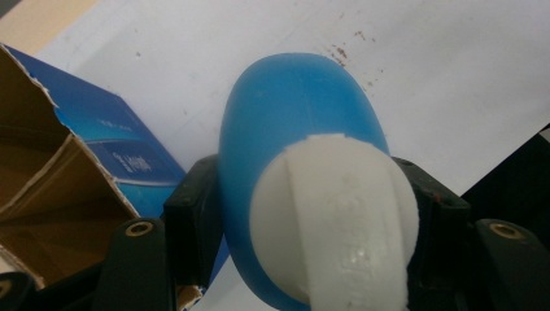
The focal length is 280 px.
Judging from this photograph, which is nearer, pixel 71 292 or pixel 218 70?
pixel 71 292

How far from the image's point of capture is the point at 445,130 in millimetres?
357

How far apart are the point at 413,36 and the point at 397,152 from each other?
0.15 meters

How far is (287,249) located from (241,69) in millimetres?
337

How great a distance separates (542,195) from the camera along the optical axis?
16.62 inches

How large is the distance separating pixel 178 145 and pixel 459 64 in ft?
1.24

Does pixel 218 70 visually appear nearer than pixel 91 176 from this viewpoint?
No

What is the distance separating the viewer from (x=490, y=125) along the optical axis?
0.35 metres

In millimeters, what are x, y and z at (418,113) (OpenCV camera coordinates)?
(185, -54, 358)

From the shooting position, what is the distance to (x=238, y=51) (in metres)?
0.37

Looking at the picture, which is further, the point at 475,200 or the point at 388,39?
the point at 475,200

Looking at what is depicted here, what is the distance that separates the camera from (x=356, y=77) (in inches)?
14.24

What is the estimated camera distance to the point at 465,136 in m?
0.36

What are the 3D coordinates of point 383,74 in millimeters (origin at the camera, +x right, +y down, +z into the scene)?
(141, -104, 360)

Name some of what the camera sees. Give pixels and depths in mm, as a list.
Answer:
- white cap (334,219): 54 mm

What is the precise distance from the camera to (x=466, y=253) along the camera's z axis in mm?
70

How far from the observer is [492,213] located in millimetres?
447

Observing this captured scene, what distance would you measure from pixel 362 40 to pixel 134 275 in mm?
380
